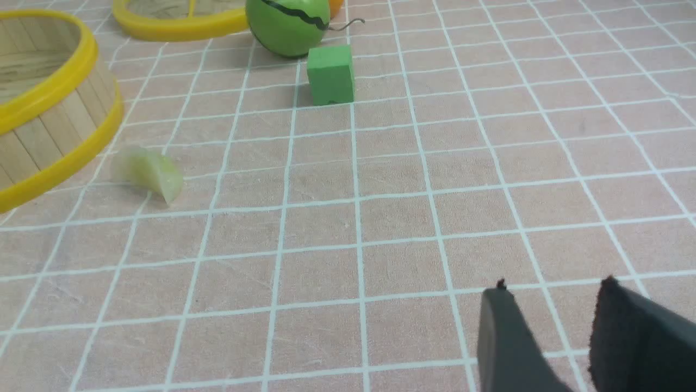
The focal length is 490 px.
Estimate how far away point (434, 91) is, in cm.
41.0
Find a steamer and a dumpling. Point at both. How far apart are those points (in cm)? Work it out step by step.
Steamer: pixel (49, 109), depth ≈ 34.5 cm
Dumpling: pixel (149, 172), depth ≈ 34.0 cm
Gap in the image plane ≈ 8.4 cm
Depth gap = 34.5 - 34.0 = 0.5 cm
Straight-line distance = √(gap in the image plane² + depth gap²) = √(8.4² + 0.5²) = 8.4 cm
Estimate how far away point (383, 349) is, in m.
0.244
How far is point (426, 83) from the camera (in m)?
0.421
